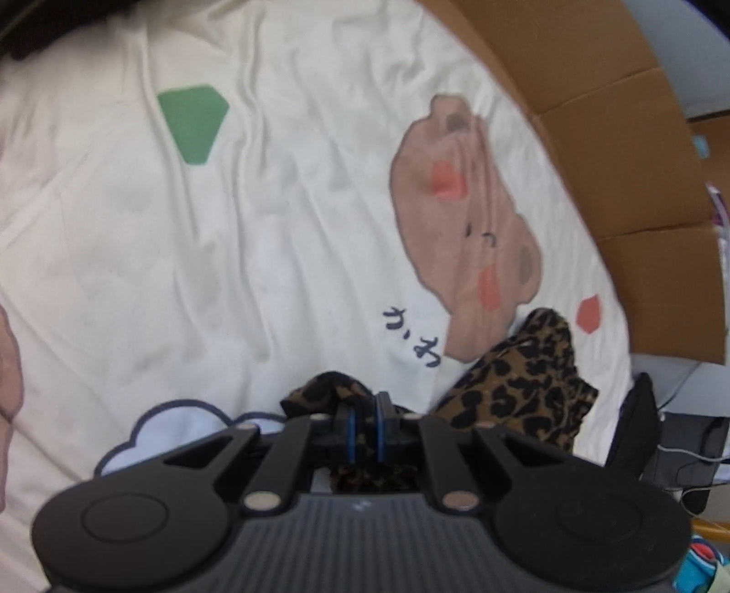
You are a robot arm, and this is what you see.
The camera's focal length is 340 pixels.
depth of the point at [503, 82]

32.7 centimeters

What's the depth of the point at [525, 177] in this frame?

29.5 centimeters

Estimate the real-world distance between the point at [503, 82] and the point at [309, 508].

47.7 centimeters

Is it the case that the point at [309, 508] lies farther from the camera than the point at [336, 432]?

no

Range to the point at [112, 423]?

12.8 centimeters

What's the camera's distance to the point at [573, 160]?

35.8 centimeters

